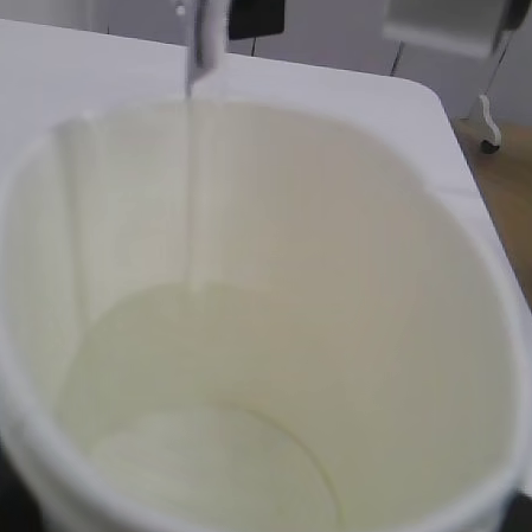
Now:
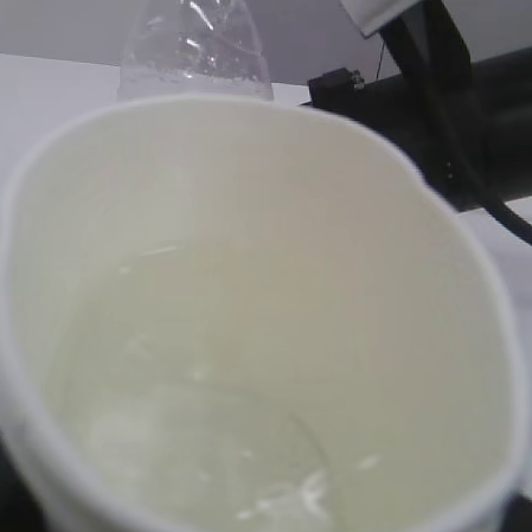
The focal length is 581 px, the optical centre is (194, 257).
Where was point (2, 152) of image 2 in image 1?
out of view
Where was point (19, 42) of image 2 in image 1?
out of view
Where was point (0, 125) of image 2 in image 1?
out of view
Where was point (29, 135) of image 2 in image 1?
out of view
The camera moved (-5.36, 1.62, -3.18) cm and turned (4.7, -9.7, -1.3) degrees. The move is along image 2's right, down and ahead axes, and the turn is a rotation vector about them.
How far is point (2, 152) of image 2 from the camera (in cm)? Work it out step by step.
Match in image 1: out of view, so can't triangulate
Estimated depth ≈ 41.6 cm
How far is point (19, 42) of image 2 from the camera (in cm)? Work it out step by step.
Match in image 1: out of view, so can't triangulate
Estimated depth ≈ 61.9 cm
